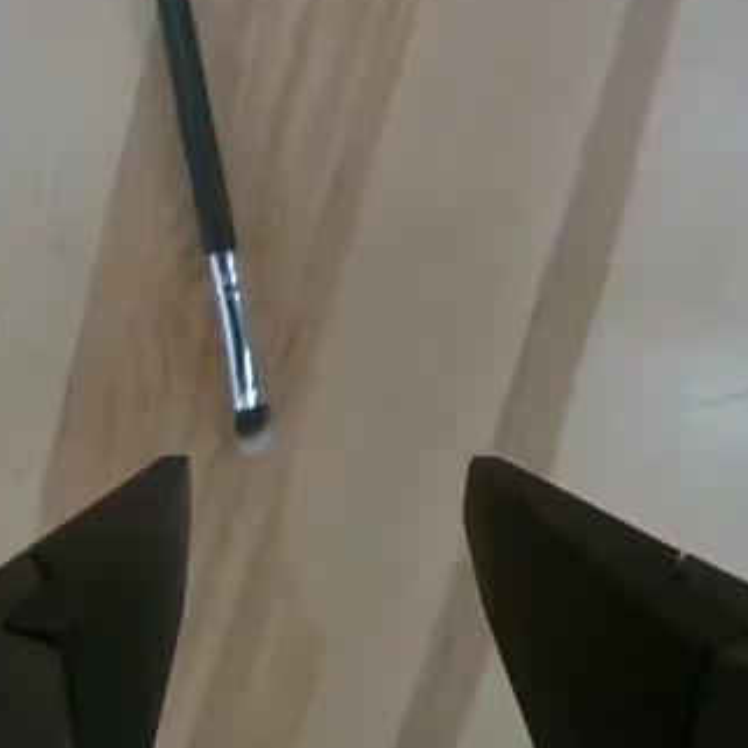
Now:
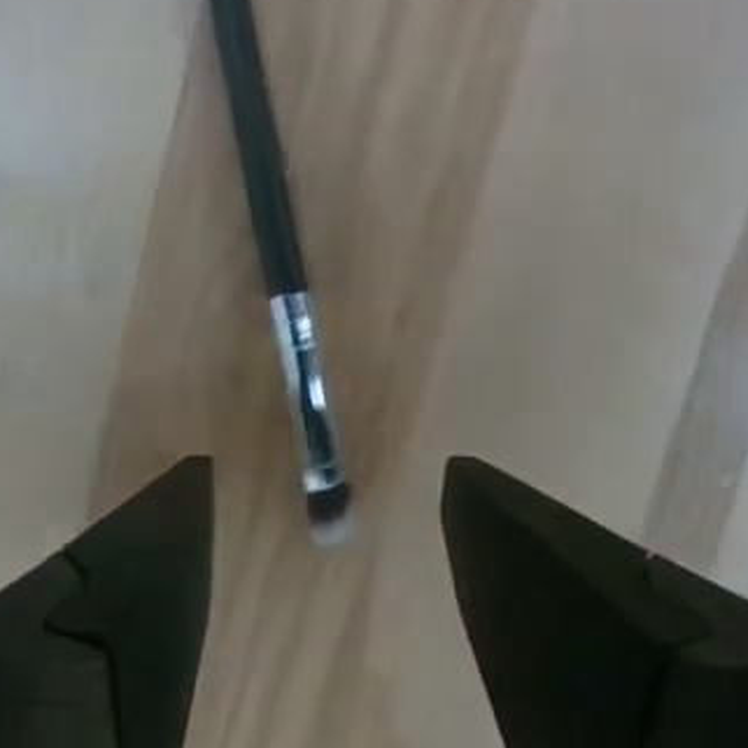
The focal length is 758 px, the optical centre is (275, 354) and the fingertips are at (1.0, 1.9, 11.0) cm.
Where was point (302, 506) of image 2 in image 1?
[231, 422]
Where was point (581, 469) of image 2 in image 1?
[449, 396]
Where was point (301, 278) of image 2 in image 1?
[231, 240]
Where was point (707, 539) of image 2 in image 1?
[542, 451]
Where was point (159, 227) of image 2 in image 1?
[118, 200]
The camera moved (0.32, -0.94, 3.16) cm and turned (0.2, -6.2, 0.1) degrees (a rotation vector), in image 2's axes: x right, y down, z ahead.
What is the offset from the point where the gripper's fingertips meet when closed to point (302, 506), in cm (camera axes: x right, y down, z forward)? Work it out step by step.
In image 1: (231, 422)
Lens distortion: small
With the camera's turn undone = (231, 422) rotated by (-0.2, 6.2, -0.1) degrees = (313, 425)
Disparity in y = 425 - 506 = -81 px
Pixels from centre = 425 - 354 = 71 px
Depth = (focal length * move down - pixels from centre * move ahead) / disparity = (758 * (-0.94) - 71 * 3.16) / (-81) = (-712.52 - 224.36) / (-81) = -936.88 / (-81) = 11.6 cm
Right of the camera = (x - centre x) * depth / focal length = (302 - 275) * 11.6 / 758 = 0.4 cm
Down from the camera = (y - centre y) * depth / focal length = (506 - 354) * 11.6 / 758 = 2.3 cm
From the fingertips = (right, down, depth) - fingertips = (0.4, 2.3, 11.6) - (1.0, 1.9, 11.0) = (-0.6, 0.4, 0.6) cm
Between the fingers? yes
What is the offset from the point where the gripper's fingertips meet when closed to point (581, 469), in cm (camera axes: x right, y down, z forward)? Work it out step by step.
In image 1: (449, 396)
Lens distortion: small
With the camera's turn undone = (449, 396) rotated by (-0.2, 6.2, -0.1) degrees = (538, 400)
Disparity in y = 400 - 469 = -69 px
Pixels from centre = 400 - 354 = 46 px
Depth = (focal length * move down - pixels from centre * move ahead) / disparity = (758 * (-0.94) - 46 * 3.16) / (-69) = (-712.52 - 145.36) / (-69) = -857.88 / (-69) = 12.4 cm
Right of the camera = (x - centre x) * depth / focal length = (581 - 275) * 12.4 / 758 = 5.0 cm
Down from the camera = (y - centre y) * depth / focal length = (469 - 354) * 12.4 / 758 = 1.9 cm
From the fingertips = (right, down, depth) - fingertips = (5.0, 1.9, 12.4) - (1.0, 1.9, 11.0) = (4.0, 0.0, 1.4) cm
Between the fingers? maybe
